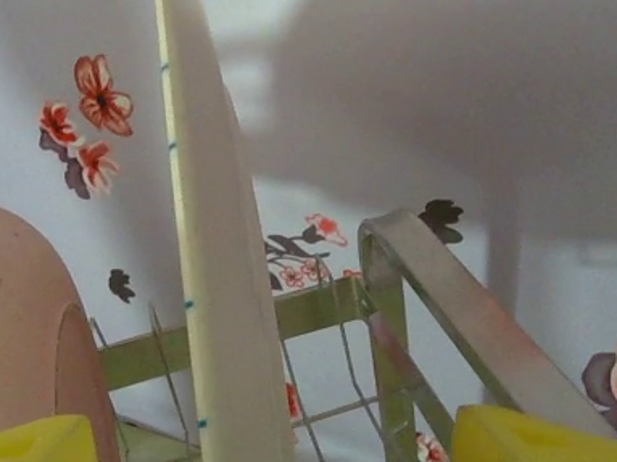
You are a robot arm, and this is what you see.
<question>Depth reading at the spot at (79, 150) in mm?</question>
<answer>~532mm</answer>
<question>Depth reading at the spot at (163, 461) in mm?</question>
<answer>~699mm</answer>
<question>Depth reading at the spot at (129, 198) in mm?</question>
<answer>~540mm</answer>
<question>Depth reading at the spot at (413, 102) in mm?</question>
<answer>~384mm</answer>
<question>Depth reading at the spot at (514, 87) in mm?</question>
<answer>~355mm</answer>
